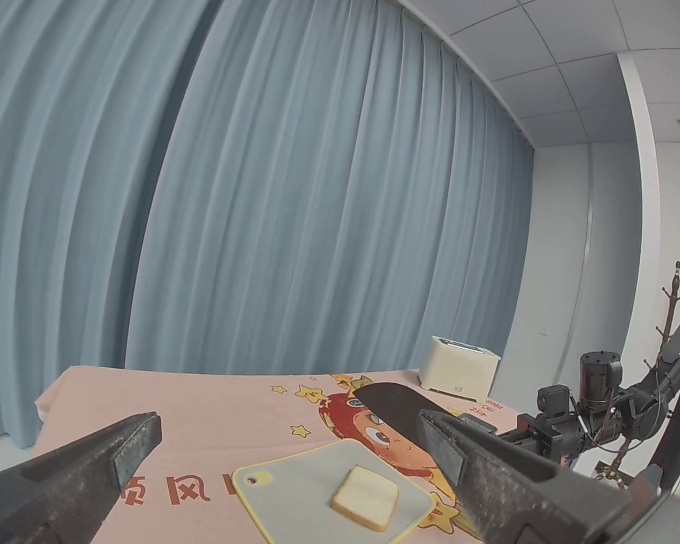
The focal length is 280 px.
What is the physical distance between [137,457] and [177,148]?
41.00 inches

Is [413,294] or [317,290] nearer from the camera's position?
[317,290]

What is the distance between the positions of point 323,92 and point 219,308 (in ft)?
3.57

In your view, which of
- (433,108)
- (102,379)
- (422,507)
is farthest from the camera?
(433,108)

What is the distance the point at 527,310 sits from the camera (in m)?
2.62

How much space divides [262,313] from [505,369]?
2.71 meters

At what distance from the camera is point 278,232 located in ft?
3.70

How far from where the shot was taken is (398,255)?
1551mm

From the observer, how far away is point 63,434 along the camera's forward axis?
8.37 inches

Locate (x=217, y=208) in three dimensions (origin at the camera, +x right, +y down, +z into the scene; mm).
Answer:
(-454, -246, 962)

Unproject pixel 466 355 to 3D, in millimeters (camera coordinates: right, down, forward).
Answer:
(406, 255, 836)

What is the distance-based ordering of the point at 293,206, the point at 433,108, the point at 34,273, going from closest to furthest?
the point at 34,273 → the point at 293,206 → the point at 433,108

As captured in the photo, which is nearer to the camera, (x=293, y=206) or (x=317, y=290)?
(x=293, y=206)

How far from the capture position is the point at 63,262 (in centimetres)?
63.0

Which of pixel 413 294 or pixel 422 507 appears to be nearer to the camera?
pixel 422 507

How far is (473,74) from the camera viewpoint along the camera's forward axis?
1.92 meters

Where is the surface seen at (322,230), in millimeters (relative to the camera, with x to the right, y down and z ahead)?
(-75, -188, 1247)

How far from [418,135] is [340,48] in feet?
2.15

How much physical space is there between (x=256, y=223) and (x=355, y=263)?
0.55 m

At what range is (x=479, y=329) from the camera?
2287mm

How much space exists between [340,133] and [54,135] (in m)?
1.19

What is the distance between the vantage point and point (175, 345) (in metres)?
0.91

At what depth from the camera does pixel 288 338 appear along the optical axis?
3.956 ft
